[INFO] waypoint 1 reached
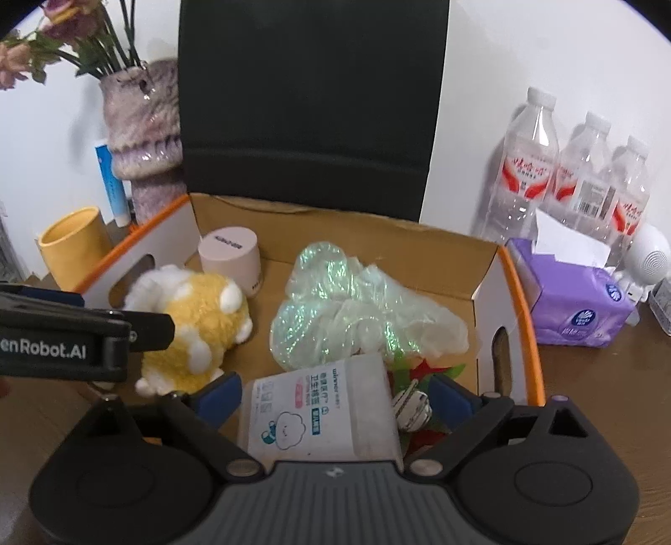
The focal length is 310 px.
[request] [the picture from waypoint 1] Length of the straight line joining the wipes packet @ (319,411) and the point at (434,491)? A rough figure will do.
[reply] 10 cm
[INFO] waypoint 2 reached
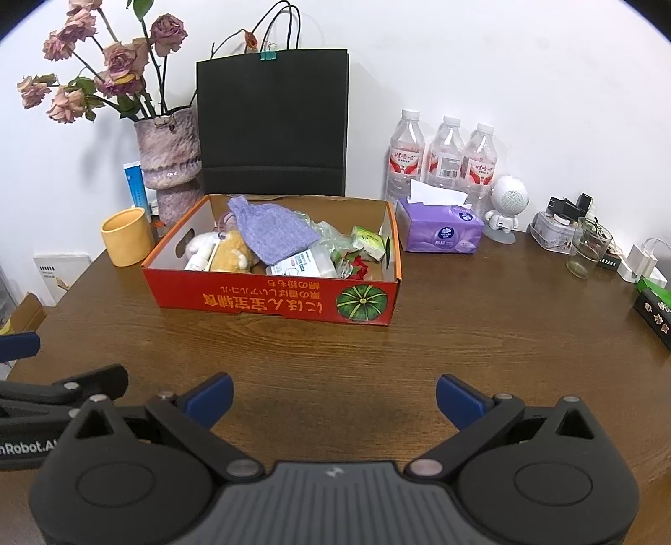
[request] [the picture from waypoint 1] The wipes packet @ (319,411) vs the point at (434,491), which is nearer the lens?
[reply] The point at (434,491)
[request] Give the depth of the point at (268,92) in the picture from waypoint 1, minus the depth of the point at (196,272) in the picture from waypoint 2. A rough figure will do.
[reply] -12 cm
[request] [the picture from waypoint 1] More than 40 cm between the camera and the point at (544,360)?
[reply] No
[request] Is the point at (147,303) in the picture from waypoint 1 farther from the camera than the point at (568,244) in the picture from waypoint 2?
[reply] No
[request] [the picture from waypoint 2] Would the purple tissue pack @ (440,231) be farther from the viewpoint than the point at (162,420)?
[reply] Yes
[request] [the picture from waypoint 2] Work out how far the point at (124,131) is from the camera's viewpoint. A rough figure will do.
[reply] 53 cm
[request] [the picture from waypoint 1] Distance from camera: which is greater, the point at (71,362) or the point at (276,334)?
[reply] The point at (276,334)
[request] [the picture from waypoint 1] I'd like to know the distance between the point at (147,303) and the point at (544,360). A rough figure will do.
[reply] 34 cm
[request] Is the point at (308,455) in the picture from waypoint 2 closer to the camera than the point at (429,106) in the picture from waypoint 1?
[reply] No
